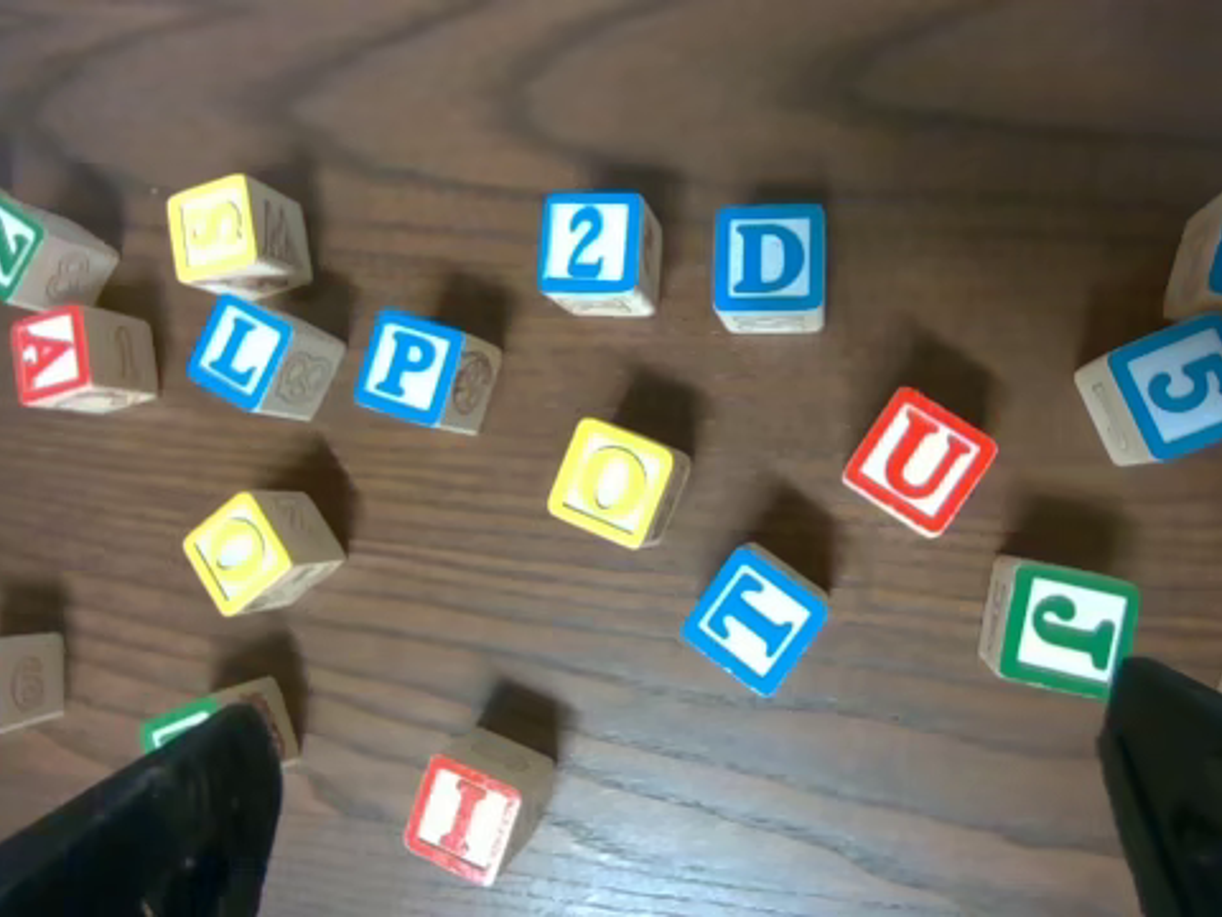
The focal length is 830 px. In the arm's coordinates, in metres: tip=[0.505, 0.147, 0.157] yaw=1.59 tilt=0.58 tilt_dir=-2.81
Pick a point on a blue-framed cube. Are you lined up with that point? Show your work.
Blue-framed cube: pixel (757, 622)
Going straight down, the gripper lands at: (764, 642)
Offset right in the picture ~ -0.002 m
Offset up in the picture ~ 0.005 m
Picture right, in the arm's axes = (cos(yaw), sin(yaw)) = (cos(1.59), sin(1.59)) = (-0.019, 1.000)
Picture up, in the arm's axes = (-sin(yaw), cos(yaw)) = (-1.000, -0.019)
Move = offset right * picture right + offset up * picture up = -0.002 * (-0.019, 1.000) + 0.005 * (-1.000, -0.019) = (-0.005, -0.002) m
Target = tip + move = (0.505, 0.147) + (-0.005, -0.002) = (0.500, 0.145) m
Length of the move = sqrt((-0.005)**2 + (-0.002)**2) = 0.005 m
Lined up (within 0.02 m)? 0.005 < 0.02, so yes
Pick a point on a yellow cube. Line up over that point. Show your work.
Yellow cube: pixel (619, 482)
Going straight down, the gripper lands at: (764, 642)
Offset right in the picture ~ -0.039 m
Offset up in the picture ~ 0.044 m
Picture right, in the arm's axes = (cos(yaw), sin(yaw)) = (cos(1.59), sin(1.59)) = (-0.019, 1.000)
Picture up, in the arm's axes = (-sin(yaw), cos(yaw)) = (-1.000, -0.019)
Move = offset right * picture right + offset up * picture up = -0.039 * (-0.019, 1.000) + 0.044 * (-1.000, -0.019) = (-0.043, -0.040) m
Target = tip + move = (0.505, 0.147) + (-0.043, -0.040) = (0.462, 0.107) m
Length of the move = sqrt((-0.043)**2 + (-0.040)**2) = 0.059 m
Lined up to begin with (within 0.02 m)? 0.059 >= 0.02, so no
